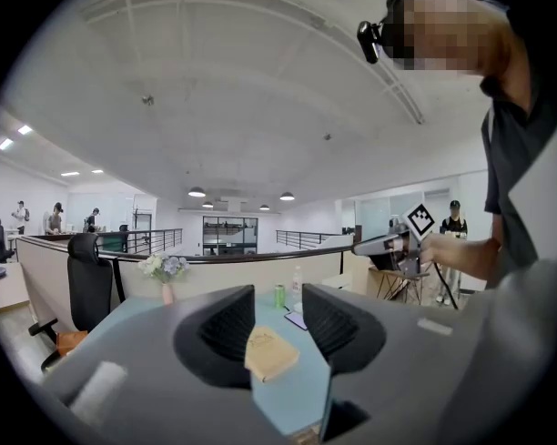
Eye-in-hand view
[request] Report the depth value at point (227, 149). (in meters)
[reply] 3.521
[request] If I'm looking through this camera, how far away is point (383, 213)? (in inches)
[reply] 166.0
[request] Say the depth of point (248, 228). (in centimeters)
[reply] 715.8
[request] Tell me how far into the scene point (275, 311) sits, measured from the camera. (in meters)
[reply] 0.703
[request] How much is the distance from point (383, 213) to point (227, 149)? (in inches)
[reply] 220.0
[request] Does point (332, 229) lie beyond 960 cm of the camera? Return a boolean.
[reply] False
